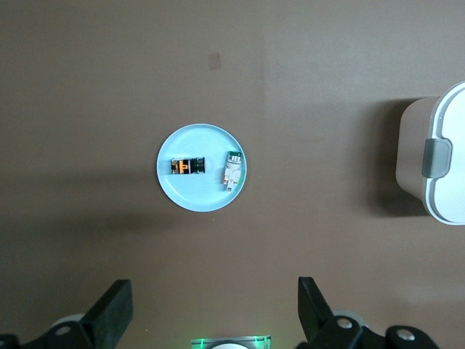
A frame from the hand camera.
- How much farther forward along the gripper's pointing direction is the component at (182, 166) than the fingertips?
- About 405 millimeters.
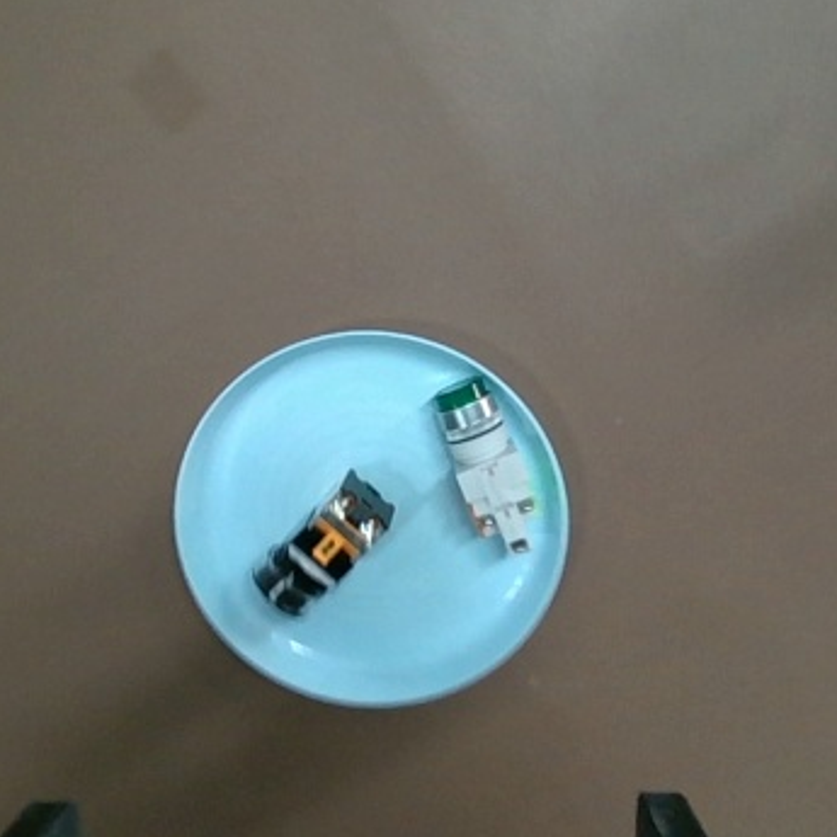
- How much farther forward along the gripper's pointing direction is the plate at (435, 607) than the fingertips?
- About 301 millimeters.
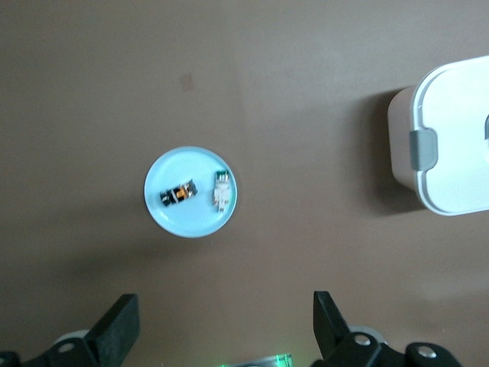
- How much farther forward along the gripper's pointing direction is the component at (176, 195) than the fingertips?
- About 418 millimeters.
